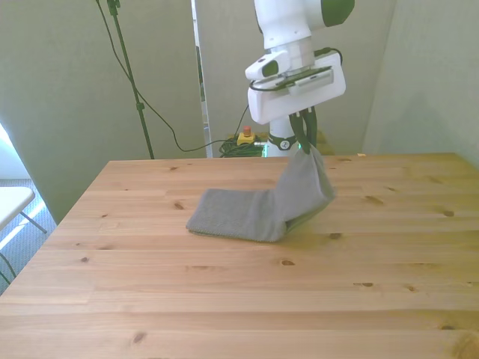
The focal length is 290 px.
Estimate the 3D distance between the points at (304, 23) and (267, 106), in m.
0.151
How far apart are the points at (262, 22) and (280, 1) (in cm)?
4.6
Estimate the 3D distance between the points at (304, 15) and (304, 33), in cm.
2.8
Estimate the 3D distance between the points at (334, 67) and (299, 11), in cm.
13.3
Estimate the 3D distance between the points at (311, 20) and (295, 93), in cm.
14.1
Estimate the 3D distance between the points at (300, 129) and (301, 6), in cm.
21.5
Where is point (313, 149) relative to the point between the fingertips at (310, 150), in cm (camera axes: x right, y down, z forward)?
0.4, 0.0, -1.1
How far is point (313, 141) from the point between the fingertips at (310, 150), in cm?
2.5
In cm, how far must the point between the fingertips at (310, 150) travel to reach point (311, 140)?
2.7
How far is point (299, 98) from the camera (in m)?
0.565
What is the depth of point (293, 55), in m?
0.509
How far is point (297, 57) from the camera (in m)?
0.511
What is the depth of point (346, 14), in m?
0.547
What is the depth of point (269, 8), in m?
0.485
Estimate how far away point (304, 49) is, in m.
0.509
